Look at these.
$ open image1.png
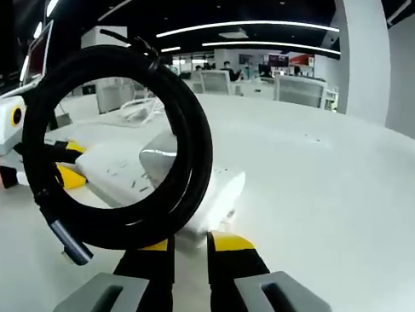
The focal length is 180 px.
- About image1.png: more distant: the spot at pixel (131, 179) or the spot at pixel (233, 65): the spot at pixel (233, 65)
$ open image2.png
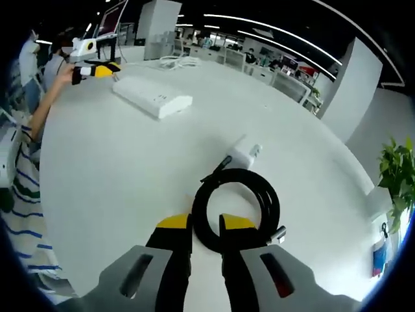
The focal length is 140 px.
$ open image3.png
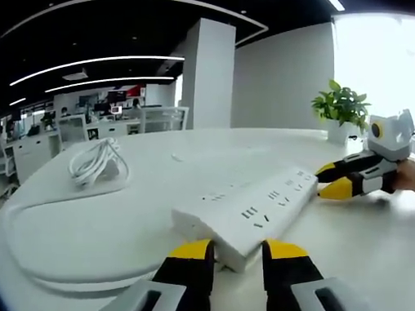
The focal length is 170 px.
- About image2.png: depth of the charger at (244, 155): 6.5 inches
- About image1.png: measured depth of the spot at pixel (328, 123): 18.5 inches
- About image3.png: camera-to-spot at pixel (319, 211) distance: 6.9 inches
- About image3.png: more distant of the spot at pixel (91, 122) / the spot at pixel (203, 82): the spot at pixel (203, 82)
